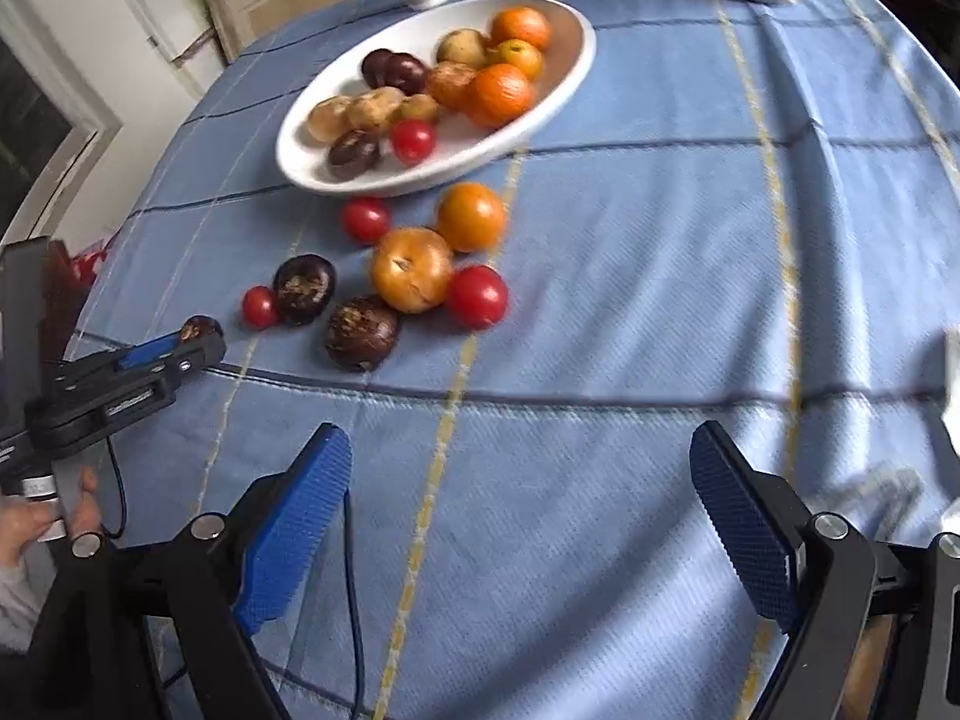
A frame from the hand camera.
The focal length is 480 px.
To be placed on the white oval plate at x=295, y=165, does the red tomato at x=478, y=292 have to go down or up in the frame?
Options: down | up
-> up
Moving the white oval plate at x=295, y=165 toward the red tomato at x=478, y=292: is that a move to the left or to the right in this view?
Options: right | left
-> right
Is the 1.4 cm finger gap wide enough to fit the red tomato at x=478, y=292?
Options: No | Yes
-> No
